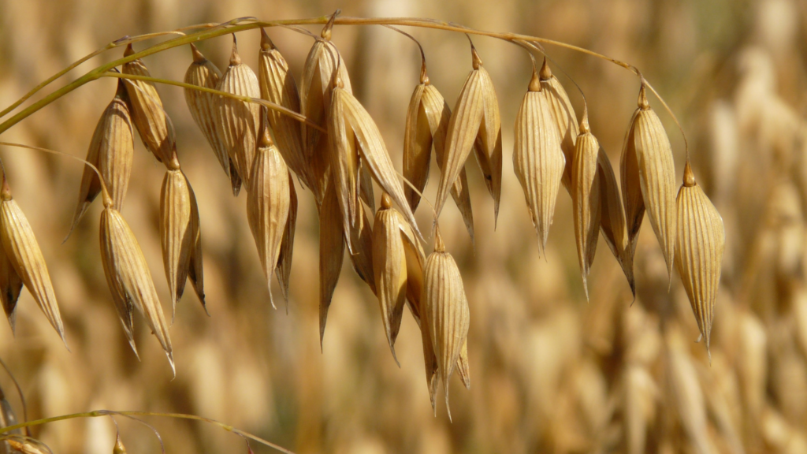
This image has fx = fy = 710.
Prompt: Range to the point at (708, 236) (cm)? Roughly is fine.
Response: 10 centimeters

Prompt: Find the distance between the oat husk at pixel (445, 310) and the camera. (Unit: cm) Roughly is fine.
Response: 9 centimeters

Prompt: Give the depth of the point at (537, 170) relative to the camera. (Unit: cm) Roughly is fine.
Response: 10 centimeters

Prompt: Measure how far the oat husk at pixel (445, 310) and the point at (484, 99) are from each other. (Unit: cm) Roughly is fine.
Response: 3 centimeters

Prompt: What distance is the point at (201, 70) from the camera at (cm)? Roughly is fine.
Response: 10 centimeters

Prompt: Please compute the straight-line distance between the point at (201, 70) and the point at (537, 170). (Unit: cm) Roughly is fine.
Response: 5 centimeters

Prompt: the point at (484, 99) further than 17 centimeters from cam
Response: No

